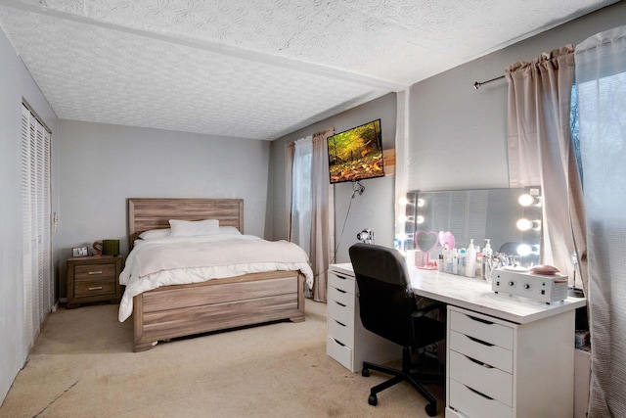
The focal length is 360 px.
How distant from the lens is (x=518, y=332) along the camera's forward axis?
164cm

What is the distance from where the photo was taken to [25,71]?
296 cm

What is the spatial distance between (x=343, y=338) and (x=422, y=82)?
2.31 meters

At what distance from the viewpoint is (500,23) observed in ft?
7.32

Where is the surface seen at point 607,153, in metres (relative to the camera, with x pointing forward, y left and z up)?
(1.90, -1.56, 0.30)

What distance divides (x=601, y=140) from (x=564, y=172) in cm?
25

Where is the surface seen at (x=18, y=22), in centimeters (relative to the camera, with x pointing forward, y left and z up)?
(223, 184, 117)

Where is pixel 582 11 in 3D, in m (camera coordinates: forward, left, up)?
(2.06, -1.55, 1.14)

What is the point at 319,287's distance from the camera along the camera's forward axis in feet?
15.2

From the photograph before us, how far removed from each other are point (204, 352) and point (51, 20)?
2.61 meters

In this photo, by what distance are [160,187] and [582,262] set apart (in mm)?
5055

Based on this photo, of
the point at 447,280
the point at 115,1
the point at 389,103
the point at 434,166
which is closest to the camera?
the point at 115,1

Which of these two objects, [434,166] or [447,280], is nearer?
[447,280]

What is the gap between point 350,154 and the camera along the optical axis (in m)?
3.88

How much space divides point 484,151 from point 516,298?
1199 millimetres

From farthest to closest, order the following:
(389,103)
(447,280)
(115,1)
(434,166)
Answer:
(389,103), (434,166), (447,280), (115,1)

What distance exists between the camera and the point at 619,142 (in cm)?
186

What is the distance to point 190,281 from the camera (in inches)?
130

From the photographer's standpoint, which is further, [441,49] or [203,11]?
[441,49]

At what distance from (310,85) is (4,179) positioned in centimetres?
246

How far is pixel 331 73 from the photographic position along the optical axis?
3.09m

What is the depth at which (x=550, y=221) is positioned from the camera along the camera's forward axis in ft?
7.26

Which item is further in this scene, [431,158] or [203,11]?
[431,158]
